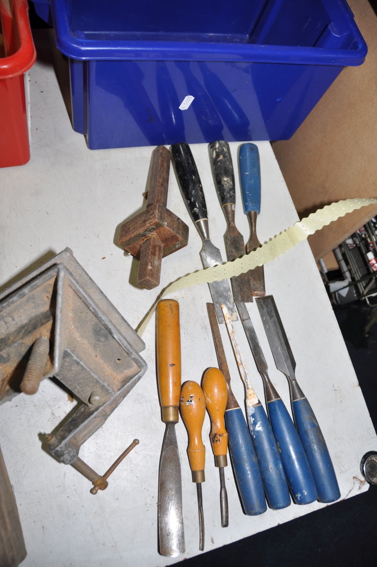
- Judging by the image, how wide do you think the chisel with blue plastic handle located at (239, 436) is, in mm?
= 25
- How long is the chisel with blue plastic handle located at (239, 436) from one end to the other, in mm?
= 257
- Next: overall length of the wooden handled chisel located at (170, 437). I need it in mm.
= 306
